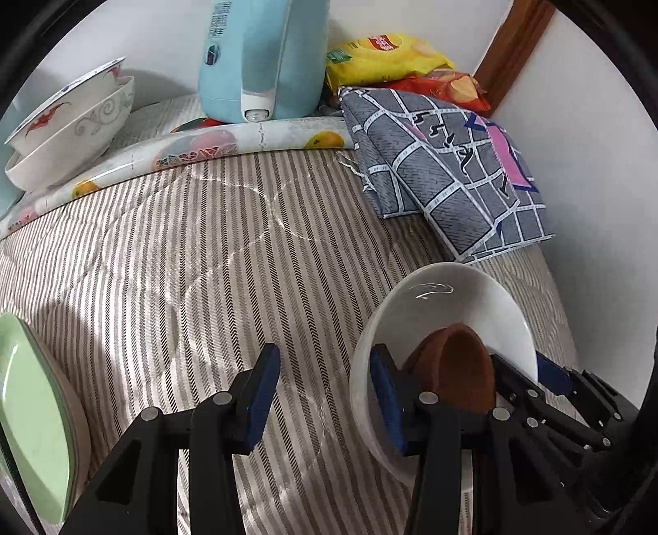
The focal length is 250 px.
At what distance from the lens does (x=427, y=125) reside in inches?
7.54

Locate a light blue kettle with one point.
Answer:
(263, 57)

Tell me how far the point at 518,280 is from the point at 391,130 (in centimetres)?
20.6

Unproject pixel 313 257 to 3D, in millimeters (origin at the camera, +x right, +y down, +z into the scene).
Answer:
(-8, -20, 176)

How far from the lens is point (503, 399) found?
0.378 feet

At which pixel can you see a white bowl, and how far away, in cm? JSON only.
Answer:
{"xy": [445, 305], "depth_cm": 13.8}

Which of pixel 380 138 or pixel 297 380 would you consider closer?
pixel 297 380

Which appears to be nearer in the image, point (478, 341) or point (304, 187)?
point (478, 341)

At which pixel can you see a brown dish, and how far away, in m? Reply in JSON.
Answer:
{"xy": [457, 366], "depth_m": 0.124}

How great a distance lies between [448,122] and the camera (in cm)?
19.5

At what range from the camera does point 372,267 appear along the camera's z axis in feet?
0.600

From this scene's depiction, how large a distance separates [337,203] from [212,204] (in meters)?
0.101

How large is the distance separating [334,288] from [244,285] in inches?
2.36

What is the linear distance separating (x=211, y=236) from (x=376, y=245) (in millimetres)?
123

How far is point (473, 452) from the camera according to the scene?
0.061m

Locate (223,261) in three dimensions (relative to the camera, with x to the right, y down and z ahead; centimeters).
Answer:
(-6.8, -1.7, 16.1)

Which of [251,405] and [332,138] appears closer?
[251,405]

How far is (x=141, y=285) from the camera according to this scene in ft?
0.464

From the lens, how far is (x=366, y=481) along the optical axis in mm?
121

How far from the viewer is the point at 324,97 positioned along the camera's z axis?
24.3 centimetres
